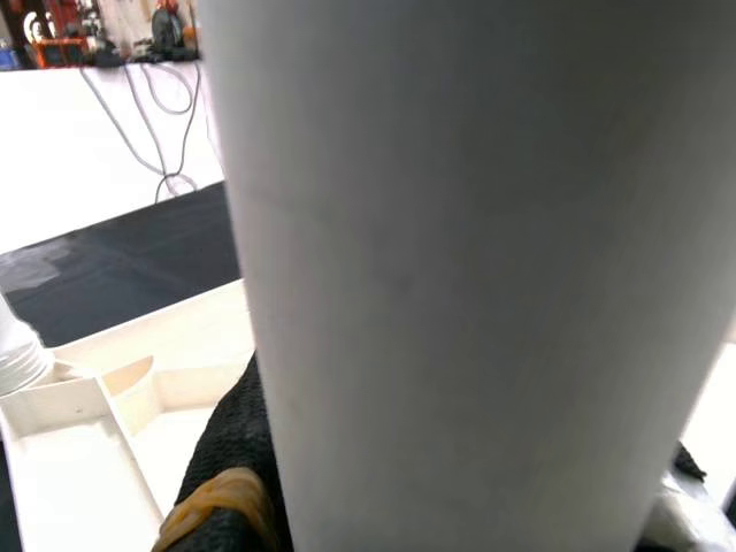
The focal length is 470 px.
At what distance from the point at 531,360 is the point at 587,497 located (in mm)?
24

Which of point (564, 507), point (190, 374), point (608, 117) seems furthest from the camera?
point (190, 374)

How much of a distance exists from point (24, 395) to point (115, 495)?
0.333 feet

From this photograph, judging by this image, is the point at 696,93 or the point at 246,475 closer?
the point at 696,93

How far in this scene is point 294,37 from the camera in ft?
0.146

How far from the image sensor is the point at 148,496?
0.250 meters

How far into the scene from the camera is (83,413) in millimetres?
291

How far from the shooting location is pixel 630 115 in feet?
0.124

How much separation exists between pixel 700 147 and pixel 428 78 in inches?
0.96

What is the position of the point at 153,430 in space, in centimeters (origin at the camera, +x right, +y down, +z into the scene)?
(-13.3, 9.5, 28.3)

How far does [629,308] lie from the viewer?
4.5 centimetres

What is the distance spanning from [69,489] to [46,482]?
1.6 cm

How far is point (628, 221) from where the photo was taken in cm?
4.1

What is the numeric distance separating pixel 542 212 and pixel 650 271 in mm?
13

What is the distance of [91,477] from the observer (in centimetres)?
25.9

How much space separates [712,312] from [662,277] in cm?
1.1

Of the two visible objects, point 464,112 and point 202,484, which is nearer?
point 464,112

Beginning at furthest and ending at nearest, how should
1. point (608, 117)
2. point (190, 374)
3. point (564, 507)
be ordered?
point (190, 374)
point (564, 507)
point (608, 117)

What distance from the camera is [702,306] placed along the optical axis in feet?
0.160

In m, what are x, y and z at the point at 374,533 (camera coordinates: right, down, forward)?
(0.000, 0.034, 0.062)

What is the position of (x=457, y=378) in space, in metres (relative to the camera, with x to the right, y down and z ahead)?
(0.009, 0.011, 0.049)

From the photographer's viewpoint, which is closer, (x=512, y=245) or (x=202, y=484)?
(x=512, y=245)

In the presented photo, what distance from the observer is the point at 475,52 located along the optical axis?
3.7 centimetres
